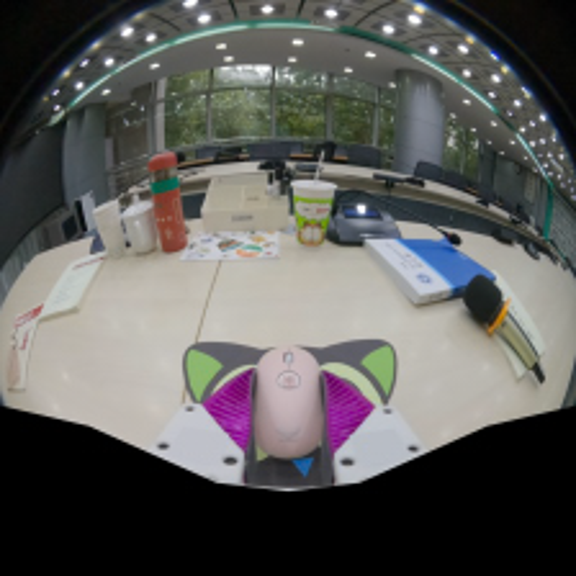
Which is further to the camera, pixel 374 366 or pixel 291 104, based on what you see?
pixel 291 104

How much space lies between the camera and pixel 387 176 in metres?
1.455

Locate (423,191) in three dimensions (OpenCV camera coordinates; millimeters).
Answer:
(1120, -796, 1499)

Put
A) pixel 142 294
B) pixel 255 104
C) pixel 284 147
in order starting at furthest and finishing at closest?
1. pixel 255 104
2. pixel 284 147
3. pixel 142 294

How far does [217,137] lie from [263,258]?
16.304 ft

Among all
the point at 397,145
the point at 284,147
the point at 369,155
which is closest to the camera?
the point at 284,147

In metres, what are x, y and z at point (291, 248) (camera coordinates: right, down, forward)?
(0.007, -0.083, 0.475)

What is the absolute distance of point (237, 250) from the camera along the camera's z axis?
459 mm

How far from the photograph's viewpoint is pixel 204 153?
340.4 cm

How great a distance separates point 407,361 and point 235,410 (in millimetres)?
231

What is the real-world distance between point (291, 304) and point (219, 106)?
524.6 centimetres

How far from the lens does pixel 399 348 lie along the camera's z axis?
26.1 centimetres

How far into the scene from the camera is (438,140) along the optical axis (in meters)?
2.554

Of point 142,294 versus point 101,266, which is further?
point 101,266

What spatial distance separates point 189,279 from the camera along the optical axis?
0.376 m

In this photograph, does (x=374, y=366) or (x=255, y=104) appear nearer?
(x=374, y=366)

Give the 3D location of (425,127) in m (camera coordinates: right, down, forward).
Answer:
(2.332, -2.720, 2.479)

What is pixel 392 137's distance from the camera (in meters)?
4.259

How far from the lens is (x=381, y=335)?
0.919 feet

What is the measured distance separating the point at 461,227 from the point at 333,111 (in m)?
3.867

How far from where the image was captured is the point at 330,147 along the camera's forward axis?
244.0 centimetres

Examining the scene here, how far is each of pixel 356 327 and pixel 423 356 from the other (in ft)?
0.338

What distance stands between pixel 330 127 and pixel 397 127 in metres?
1.719
